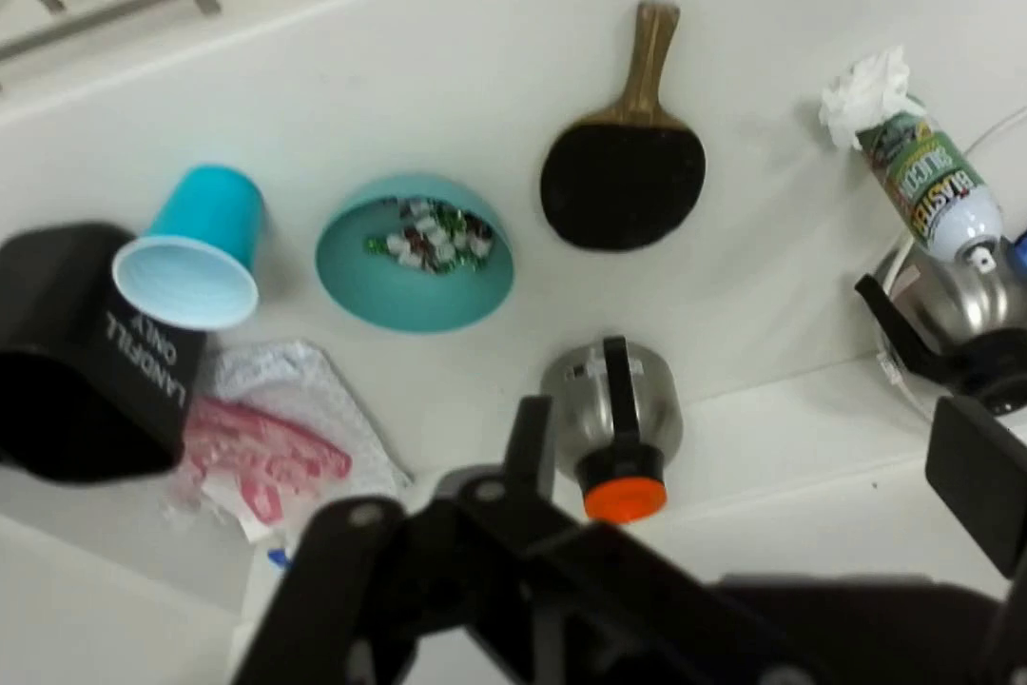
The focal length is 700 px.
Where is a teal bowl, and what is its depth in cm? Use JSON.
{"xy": [411, 301], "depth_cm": 66.4}
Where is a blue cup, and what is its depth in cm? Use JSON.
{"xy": [183, 267], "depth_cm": 50.0}
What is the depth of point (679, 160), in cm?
58.8
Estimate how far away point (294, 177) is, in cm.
56.3
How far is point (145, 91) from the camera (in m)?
0.495
